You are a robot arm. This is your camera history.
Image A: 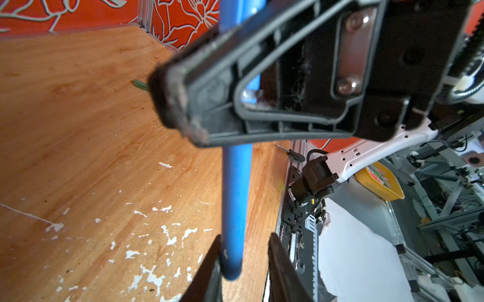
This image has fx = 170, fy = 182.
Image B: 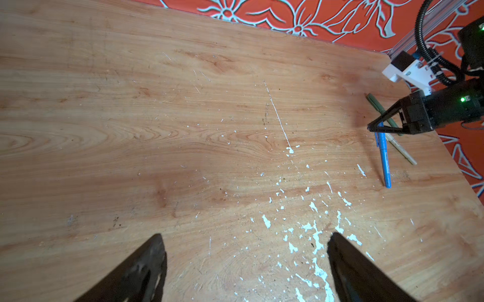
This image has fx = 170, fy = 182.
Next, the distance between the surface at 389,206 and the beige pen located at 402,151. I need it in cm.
My estimate is 17 cm.
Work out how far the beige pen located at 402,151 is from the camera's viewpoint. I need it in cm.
Looks like 44 cm.
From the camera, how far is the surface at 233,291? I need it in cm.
It's 23 cm away.
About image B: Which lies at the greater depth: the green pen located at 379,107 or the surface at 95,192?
The more distant is the green pen located at 379,107.
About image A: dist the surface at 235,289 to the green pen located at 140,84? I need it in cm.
Roughly 50 cm.
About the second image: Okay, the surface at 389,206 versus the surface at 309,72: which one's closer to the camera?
The surface at 389,206, I think.
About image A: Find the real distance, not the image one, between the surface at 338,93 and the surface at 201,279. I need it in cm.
Roughly 9 cm.
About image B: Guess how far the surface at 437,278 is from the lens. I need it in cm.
About 32 cm from the camera.
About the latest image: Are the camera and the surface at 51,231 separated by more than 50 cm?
No
